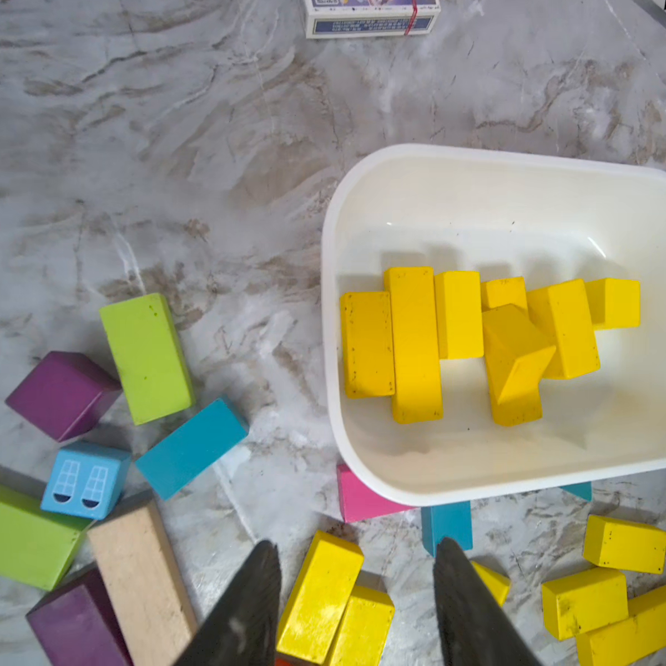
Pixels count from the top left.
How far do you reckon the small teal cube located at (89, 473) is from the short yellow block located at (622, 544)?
336 millimeters
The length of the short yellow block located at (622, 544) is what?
61 millimeters
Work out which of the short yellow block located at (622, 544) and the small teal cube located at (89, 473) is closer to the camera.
The small teal cube
